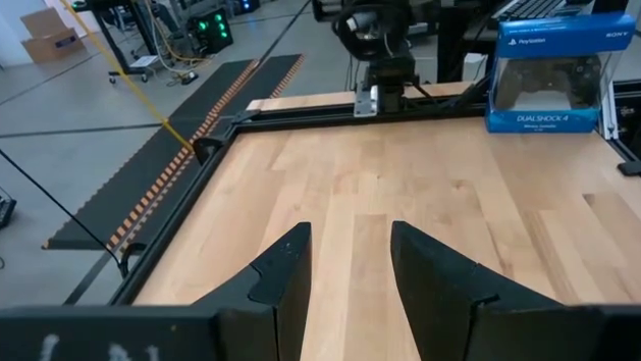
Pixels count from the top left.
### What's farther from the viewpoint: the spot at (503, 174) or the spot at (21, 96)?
The spot at (21, 96).

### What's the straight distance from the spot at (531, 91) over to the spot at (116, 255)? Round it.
Approximately 1.9 metres.

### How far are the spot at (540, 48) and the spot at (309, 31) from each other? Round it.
Approximately 4.5 metres.

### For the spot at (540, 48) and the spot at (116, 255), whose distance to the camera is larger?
The spot at (116, 255).

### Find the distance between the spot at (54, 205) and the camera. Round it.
Approximately 2.2 metres.

